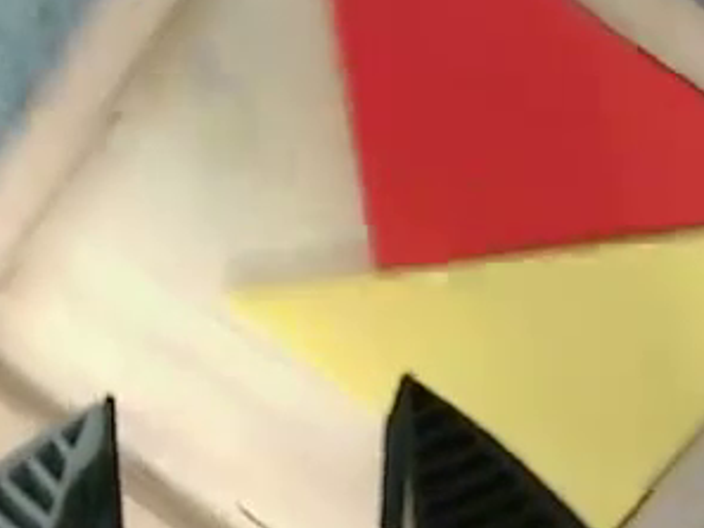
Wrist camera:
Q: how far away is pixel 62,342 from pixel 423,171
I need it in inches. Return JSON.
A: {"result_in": 2.6}
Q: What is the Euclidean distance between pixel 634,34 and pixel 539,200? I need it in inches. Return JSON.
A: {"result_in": 1.1}
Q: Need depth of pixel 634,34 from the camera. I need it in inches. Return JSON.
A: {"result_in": 6.7}
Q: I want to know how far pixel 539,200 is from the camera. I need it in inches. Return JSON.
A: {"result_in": 6.8}
